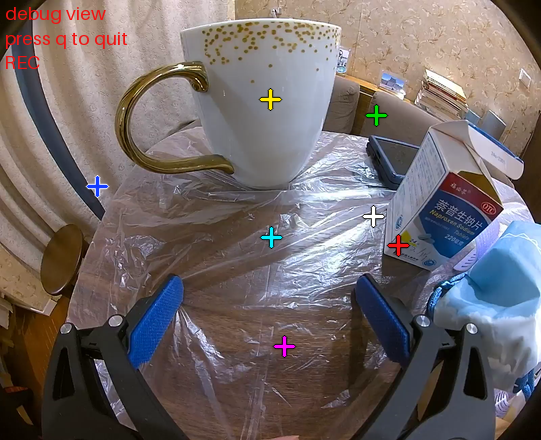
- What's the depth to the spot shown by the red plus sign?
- 10.9 centimeters
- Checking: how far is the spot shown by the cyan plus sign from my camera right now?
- 12.9 centimeters
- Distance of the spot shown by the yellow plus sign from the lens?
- 8.1 centimeters
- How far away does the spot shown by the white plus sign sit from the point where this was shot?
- 13.9 centimeters
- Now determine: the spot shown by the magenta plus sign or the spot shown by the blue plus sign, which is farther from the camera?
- the spot shown by the blue plus sign
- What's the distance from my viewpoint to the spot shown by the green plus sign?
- 77.9 centimeters
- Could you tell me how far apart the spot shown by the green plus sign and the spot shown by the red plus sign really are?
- 93.7 centimeters
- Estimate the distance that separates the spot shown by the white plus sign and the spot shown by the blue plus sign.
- 117.2 centimeters
